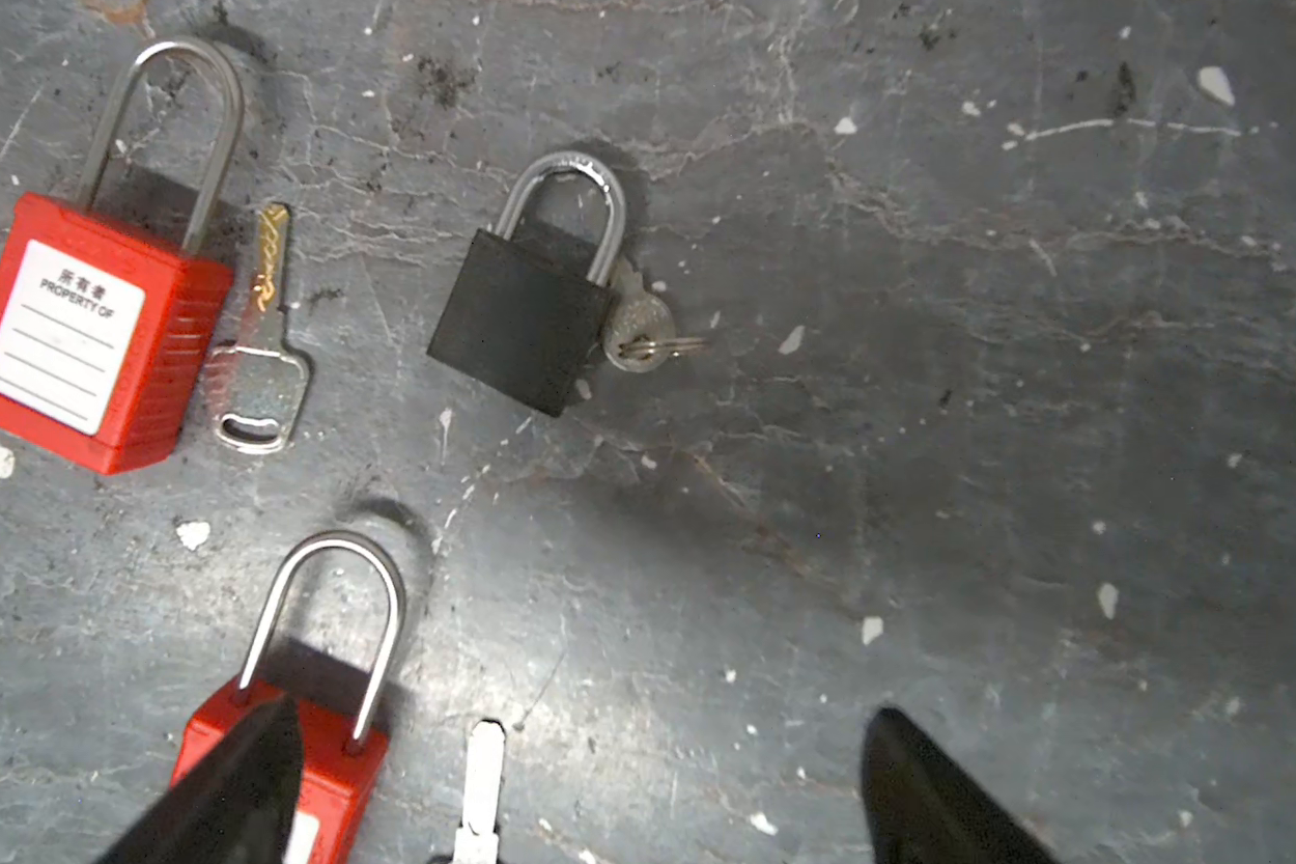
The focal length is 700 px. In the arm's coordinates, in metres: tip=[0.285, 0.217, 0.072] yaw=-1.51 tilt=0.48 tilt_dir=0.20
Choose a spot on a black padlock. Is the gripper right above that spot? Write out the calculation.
Black padlock: pixel (517, 319)
Going straight down, the gripper lands at: (592, 579)
Offset right in the image ≈ -0.016 m
Offset up in the image ≈ 0.054 m
Image right, in the arm's axes = (cos(yaw), sin(yaw)) = (cos(-1.51), sin(-1.51)) = (0.061, -0.998)
Image up, in the arm's axes = (-sin(yaw), cos(yaw)) = (0.998, 0.061)
Move = offset right × image right + offset up × image up = -0.016 × (0.061, -0.998) + 0.054 × (0.998, 0.061) = (0.053, 0.019) m
Goal = tip + move = (0.285, 0.217) + (0.053, 0.019) = (0.338, 0.236) m
Length of the move = √(0.053² + 0.019²) = 0.056 m
Lined up (within 0.02 m)? 0.056 ≥ 0.02, so no
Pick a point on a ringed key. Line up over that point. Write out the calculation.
Ringed key: pixel (640, 332)
Going straight down, the gripper lands at: (592, 579)
Offset right in the image ≈ 0.010 m
Offset up in the image ≈ 0.052 m
Image right, in the arm's axes = (cos(yaw), sin(yaw)) = (cos(-1.51), sin(-1.51)) = (0.061, -0.998)
Image up, in the arm's axes = (-sin(yaw), cos(yaw)) = (0.998, 0.061)
Move = offset right × image right + offset up × image up = 0.010 × (0.061, -0.998) + 0.052 × (0.998, 0.061) = (0.053, -0.007) m
Goal = tip + move = (0.285, 0.217) + (0.053, -0.007) = (0.338, 0.210) m
Length of the move = √(0.053² + (-0.007)²) = 0.053 m
Lined up to begin with (within 0.02 m)? 0.053 ≥ 0.02, so no
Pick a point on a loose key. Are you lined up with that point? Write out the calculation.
Loose key: pixel (479, 848)
Going straight down, the gripper lands at: (592, 579)
Offset right in the image ≈ -0.027 m
Offset up in the image ≈ -0.057 m
Image right, in the arm's axes = (cos(yaw), sin(yaw)) = (cos(-1.51), sin(-1.51)) = (0.061, -0.998)
Image up, in the arm's axes = (-sin(yaw), cos(yaw)) = (0.998, 0.061)
Move = offset right × image right + offset up × image up = -0.027 × (0.061, -0.998) + (-0.057) × (0.998, 0.061) = (-0.059, 0.023) m
Goal = tip + move = (0.285, 0.217) + (-0.059, 0.023) = (0.226, 0.240) m
Length of the move = √((-0.059)² + 0.023²) = 0.063 m
Lined up (within 0.02 m)? 0.063 ≥ 0.02, so no
